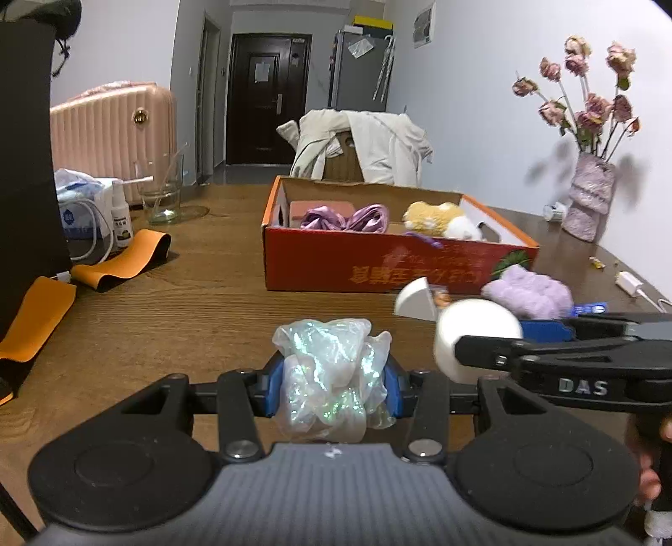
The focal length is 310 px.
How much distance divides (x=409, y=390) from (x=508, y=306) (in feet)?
0.792

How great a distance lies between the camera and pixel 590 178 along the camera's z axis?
1.919 feet

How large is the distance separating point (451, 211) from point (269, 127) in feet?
14.707

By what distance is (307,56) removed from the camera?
3.699 m

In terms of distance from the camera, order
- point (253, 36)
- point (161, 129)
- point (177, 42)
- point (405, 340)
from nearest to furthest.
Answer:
1. point (405, 340)
2. point (161, 129)
3. point (177, 42)
4. point (253, 36)

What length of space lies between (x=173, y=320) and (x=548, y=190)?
1.161 meters

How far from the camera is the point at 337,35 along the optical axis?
91.82 inches

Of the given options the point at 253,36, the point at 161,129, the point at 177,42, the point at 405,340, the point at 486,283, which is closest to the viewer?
the point at 405,340

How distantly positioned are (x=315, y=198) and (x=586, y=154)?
733mm

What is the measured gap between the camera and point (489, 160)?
124.7 centimetres

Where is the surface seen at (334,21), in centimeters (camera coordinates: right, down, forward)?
(0.1, -374.8, 338.5)

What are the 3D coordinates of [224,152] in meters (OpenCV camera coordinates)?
(-1.680, -1.948, 4.294)

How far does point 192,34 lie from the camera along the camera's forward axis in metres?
2.083

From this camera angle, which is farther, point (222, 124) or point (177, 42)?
point (222, 124)

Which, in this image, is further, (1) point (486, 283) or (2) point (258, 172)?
(2) point (258, 172)

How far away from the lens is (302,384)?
4.88 inches

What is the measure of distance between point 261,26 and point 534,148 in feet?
14.262

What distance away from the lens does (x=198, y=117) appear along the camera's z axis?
3.015 m

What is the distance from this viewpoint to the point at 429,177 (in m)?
1.904

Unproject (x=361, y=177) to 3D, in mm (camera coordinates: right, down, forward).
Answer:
(107, -404, 1186)

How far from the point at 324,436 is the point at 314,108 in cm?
477.3

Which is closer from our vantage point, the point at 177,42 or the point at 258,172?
the point at 177,42

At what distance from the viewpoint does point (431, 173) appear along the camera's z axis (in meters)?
1.871
